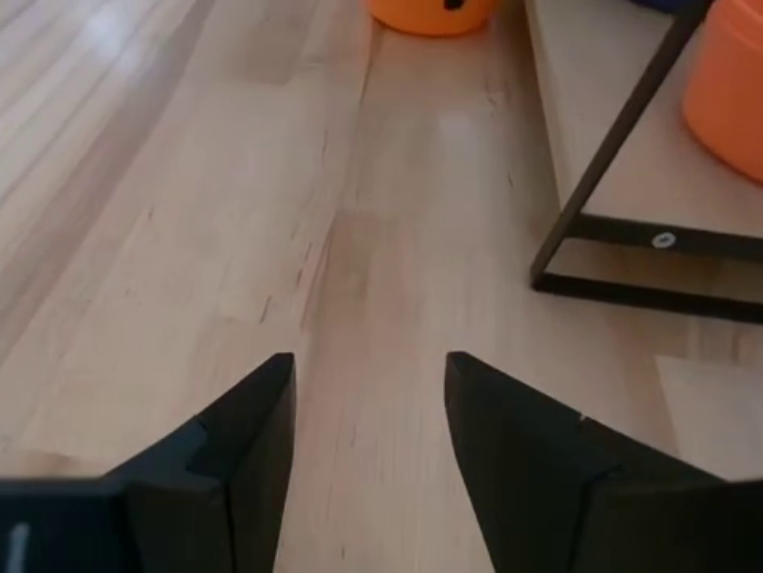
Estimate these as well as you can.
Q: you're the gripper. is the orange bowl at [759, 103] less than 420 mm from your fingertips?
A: yes
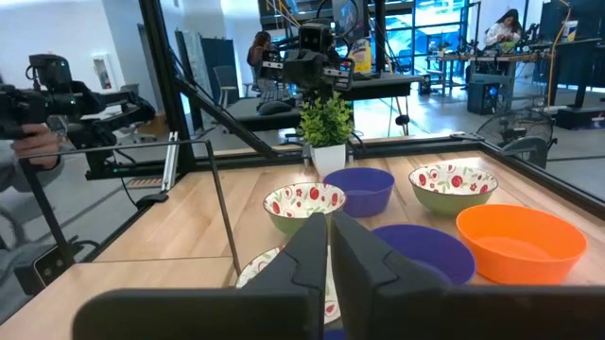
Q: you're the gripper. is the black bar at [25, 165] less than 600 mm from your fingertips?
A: yes
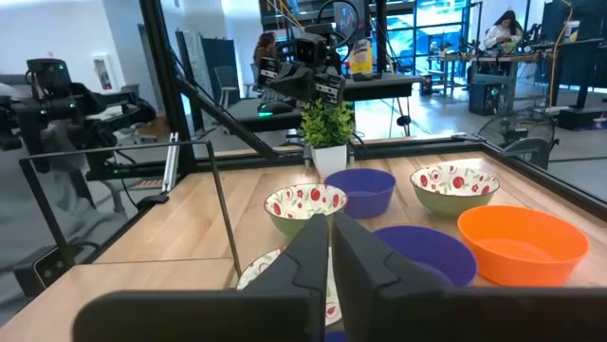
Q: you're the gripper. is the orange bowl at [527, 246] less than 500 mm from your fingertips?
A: yes
